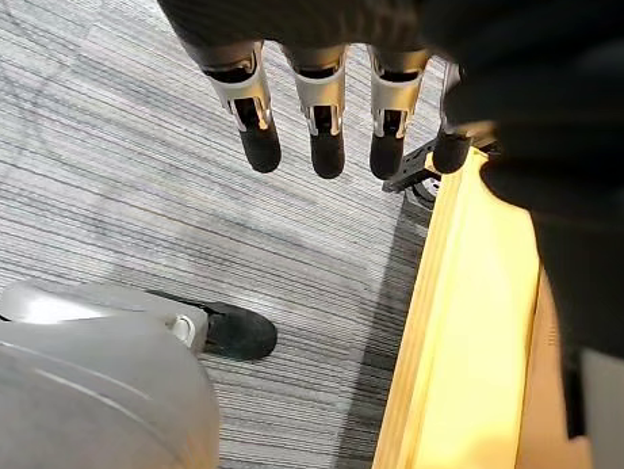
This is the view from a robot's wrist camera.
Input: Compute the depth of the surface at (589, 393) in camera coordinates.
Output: The surface at (589, 393) sits about 0.061 metres away.
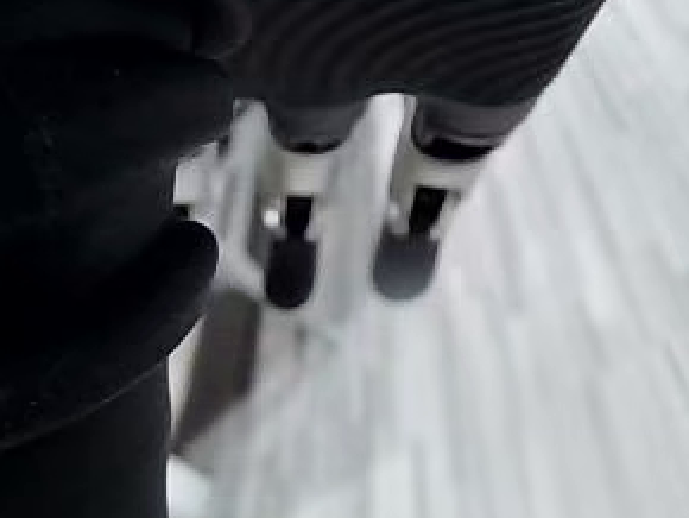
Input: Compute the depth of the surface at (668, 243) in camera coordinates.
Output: The surface at (668, 243) sits about 0.923 metres away.
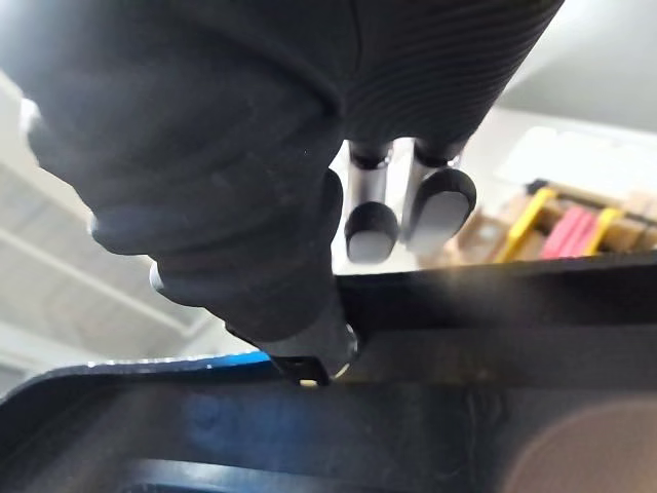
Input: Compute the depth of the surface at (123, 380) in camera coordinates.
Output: The surface at (123, 380) sits about 0.154 metres away.
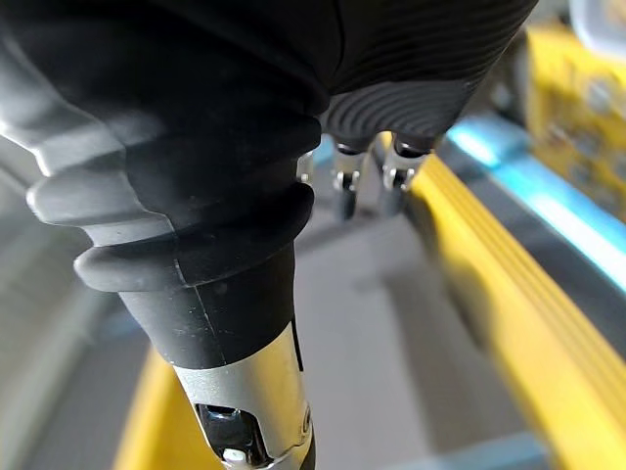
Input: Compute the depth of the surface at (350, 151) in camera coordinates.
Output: The surface at (350, 151) sits about 0.139 metres away.
